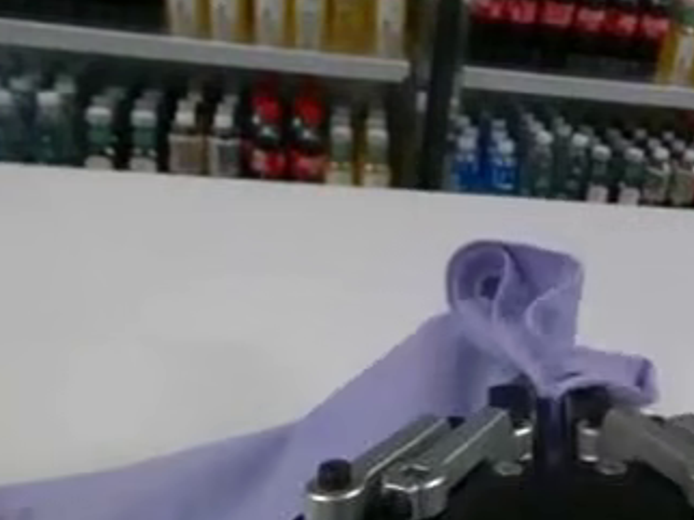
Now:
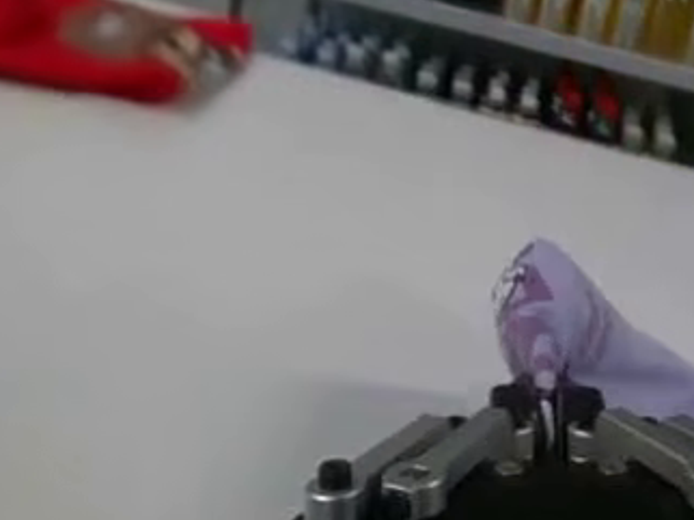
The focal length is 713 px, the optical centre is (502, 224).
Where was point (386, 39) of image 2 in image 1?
[47, 76]
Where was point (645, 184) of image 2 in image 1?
[241, 212]
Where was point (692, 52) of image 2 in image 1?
[382, 42]
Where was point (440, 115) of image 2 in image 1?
out of view
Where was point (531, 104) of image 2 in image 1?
[226, 124]
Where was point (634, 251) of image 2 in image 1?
[195, 300]
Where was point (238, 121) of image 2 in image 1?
out of view
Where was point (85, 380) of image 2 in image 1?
out of view
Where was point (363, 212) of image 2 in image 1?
out of view
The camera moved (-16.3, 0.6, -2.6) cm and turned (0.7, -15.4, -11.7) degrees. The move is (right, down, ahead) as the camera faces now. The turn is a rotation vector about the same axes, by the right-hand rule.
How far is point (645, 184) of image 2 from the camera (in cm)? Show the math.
Same point in image 1: (241, 212)
Lens distortion: small
Corrected for the turn = (241, 212) rotated by (-0.7, 15.4, 11.7) degrees = (449, 190)
Disparity in x = 449 − 645 = -196 px
Pixels from centre = 449 − 502 = -53 px
Depth = (focal length × move right − pixels from centre × move ahead) ÷ disparity = (713 × (-16.3) − (-53) × (-2.6)) ÷ (-196) = (-11621.9 − 137.8) ÷ (-196) = -11759.7 ÷ (-196) = 60.0 cm
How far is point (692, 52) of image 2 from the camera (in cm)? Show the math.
Same point in image 1: (382, 42)
Lens distortion: small
Corrected for the turn = (382, 42) rotated by (-0.7, 15.4, 11.7) degrees = (612, 51)
Disparity in x = 612 − 692 = -80 px
Pixels from centre = 612 − 502 = 110 px
Depth = (focal length × move right − pixels from centre × move ahead) ÷ disparity = (713 × (-16.3) − 110 × (-2.6)) ÷ (-80) = (-11621.9 − (-286)) ÷ (-80) = -11335.9 ÷ (-80) = 141.7 cm
